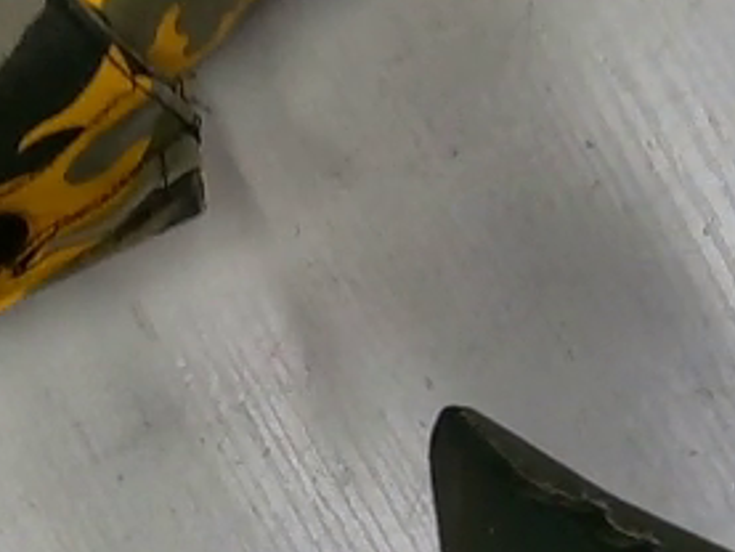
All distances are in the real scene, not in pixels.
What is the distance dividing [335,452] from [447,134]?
0.075 meters

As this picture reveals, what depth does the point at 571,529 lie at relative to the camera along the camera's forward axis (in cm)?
10.1

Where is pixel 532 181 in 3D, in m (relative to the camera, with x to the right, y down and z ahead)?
(0.034, -0.020, 0.228)

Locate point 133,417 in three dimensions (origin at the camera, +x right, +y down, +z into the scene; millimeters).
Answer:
(-57, 35, 249)

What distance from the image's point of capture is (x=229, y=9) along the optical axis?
19.7 centimetres

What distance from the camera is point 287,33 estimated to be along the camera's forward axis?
0.777 feet

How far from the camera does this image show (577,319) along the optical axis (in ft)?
0.745

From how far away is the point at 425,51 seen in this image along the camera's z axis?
9.09 inches

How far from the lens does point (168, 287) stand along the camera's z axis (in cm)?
24.5

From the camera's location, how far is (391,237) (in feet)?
0.768

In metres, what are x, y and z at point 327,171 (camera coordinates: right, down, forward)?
(-0.010, -0.023, 0.236)

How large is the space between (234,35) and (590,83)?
79 mm

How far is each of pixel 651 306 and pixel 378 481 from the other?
6.9cm

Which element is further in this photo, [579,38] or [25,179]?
[579,38]

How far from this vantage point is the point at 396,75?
0.762 ft

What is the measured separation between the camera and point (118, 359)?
24.9 cm

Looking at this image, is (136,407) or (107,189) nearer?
(107,189)

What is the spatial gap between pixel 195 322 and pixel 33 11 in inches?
3.58

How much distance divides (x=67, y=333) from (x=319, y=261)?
6.7cm

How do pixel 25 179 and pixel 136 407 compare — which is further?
pixel 136 407

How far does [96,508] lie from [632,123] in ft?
0.500
